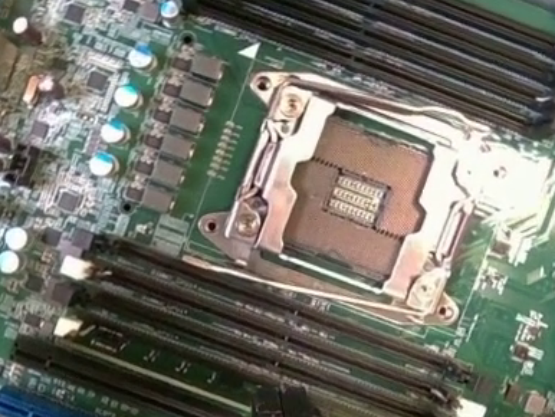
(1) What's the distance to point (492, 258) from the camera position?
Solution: Looks like 216mm.
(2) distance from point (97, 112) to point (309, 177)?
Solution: 83mm or so.
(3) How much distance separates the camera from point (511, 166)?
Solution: I'd estimate 217mm.
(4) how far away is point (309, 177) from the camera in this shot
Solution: It's about 211mm away.
